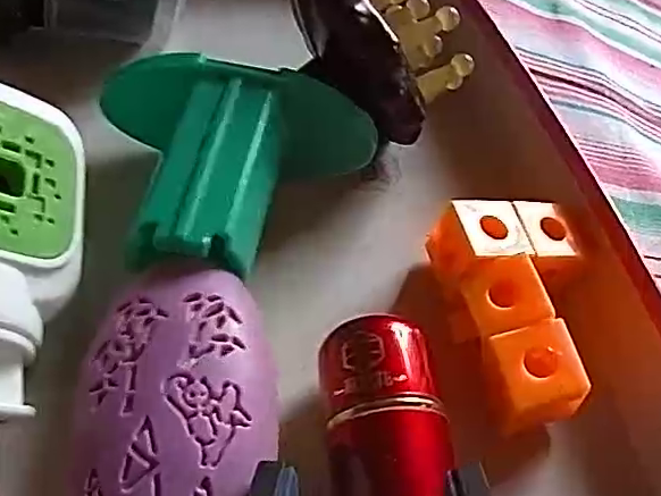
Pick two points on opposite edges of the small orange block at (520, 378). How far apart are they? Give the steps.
Physical size: about 2.3 cm
Opposite edges: (487, 389), (581, 360)
Apparent size = sqrt((581 - 487)^2 + (389 - 360)^2) = 98 px
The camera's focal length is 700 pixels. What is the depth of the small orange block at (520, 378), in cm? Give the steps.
Distance from the camera = focal length * physical size / apparent size = 700 * 2.3 / 98 = 16.4 cm
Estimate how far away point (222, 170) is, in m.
0.152
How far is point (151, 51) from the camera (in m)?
0.217
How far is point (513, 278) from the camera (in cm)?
16.8
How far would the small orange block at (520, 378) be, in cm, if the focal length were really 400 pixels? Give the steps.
Distance from the camera = focal length * physical size / apparent size = 400 * 2.3 / 98 = 9.4 cm
